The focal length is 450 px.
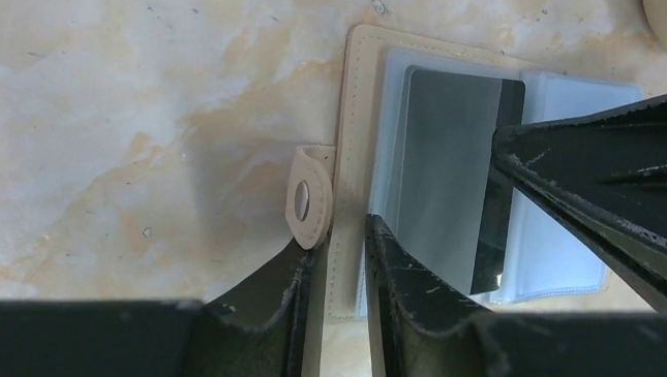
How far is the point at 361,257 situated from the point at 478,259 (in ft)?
0.178

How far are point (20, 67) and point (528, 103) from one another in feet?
0.567

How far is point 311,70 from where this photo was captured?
142mm

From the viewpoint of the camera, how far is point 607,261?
128 millimetres

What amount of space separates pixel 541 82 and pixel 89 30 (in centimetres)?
16.3

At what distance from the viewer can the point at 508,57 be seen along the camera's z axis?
0.568 feet

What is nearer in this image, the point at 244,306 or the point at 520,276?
the point at 244,306

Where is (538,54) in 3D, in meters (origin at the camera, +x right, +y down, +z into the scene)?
(0.085, -0.056, 0.180)

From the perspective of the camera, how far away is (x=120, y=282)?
13.3 cm

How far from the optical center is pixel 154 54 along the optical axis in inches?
4.85

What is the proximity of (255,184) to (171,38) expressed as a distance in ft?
0.162

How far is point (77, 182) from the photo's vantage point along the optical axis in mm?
122

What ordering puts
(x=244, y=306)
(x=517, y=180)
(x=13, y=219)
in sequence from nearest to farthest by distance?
(x=244, y=306) → (x=13, y=219) → (x=517, y=180)

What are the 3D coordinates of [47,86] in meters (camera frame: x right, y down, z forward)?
(-0.074, -0.026, 0.115)

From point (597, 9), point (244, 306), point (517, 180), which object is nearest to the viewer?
point (244, 306)

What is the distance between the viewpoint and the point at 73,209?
123 millimetres

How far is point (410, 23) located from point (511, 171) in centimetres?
6.2

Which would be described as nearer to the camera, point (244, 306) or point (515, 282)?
point (244, 306)

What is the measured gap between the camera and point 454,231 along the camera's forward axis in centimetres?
17.6

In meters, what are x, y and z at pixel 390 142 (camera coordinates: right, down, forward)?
(0.020, -0.016, 0.156)

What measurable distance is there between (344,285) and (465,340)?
128 millimetres

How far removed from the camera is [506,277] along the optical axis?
0.192m

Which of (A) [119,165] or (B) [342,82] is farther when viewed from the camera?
(B) [342,82]
